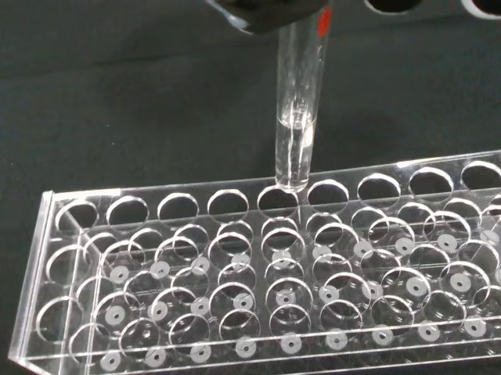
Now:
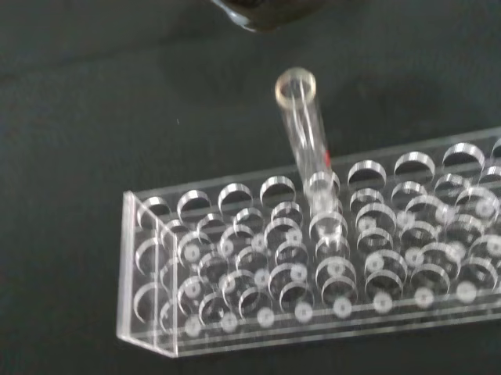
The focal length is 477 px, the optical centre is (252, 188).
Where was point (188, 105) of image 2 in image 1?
[132, 113]
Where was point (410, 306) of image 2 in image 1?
[367, 342]
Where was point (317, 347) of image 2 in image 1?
out of view
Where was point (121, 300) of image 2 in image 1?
[21, 315]
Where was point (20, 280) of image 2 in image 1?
out of view
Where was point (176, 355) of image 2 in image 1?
out of view
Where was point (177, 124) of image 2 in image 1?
[118, 132]
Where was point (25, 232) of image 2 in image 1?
out of view
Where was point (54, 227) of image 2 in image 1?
out of view
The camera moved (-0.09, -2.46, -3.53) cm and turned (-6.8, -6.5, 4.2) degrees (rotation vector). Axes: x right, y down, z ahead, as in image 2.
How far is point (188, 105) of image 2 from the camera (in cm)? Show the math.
Match in image 1: (132, 113)
Lens distortion: small
With the camera's turn undone = (132, 113) rotated by (6.8, 6.5, -4.2) degrees = (179, 63)
Disparity in y = 63 - 105 = -42 px
Pixels from centre = 63 - 188 = -125 px
Depth = (focal length × move down - pixels from centre × move ahead) / disparity = (477 × (-2.46) - (-125) × (-3.53)) / (-42) = (-1173.42 - 441.25) / (-42) = -1614.67 / (-42) = 38.4 cm
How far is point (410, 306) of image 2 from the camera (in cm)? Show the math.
Match in image 1: (367, 342)
Lens distortion: small
With the camera's turn undone = (367, 342) rotated by (6.8, 6.5, -4.2) degrees = (431, 275)
Disparity in y = 275 - 306 = -31 px
Pixels from centre = 275 - 188 = 87 px
Depth = (focal length × move down - pixels from centre × move ahead) / disparity = (477 × (-2.46) - 87 × (-3.53)) / (-31) = (-1173.42 - (-307.11)) / (-31) = -866.31 / (-31) = 27.9 cm
